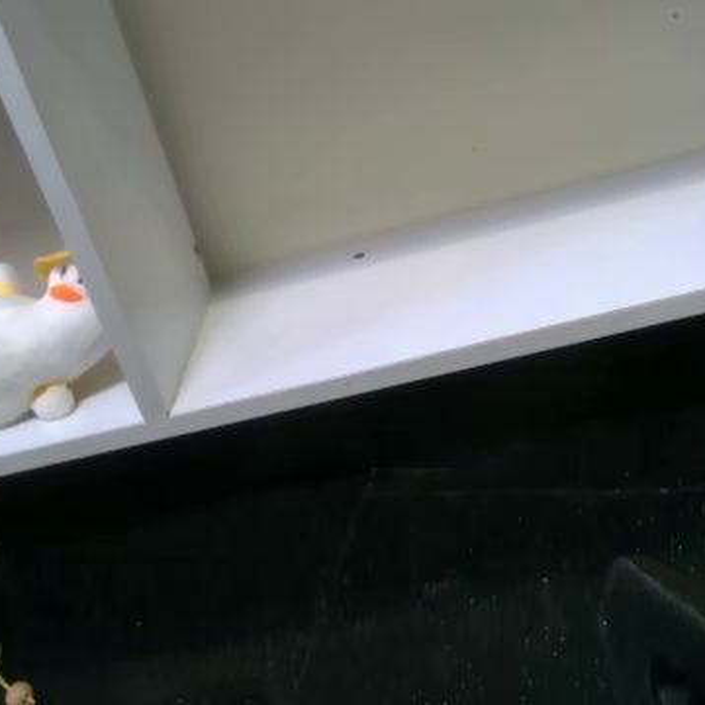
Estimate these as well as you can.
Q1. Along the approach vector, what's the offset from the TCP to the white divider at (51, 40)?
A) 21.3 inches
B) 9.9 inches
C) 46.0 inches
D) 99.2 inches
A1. B

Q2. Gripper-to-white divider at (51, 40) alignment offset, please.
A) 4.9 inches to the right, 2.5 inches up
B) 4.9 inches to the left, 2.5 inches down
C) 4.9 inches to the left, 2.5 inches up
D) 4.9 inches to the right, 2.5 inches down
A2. C

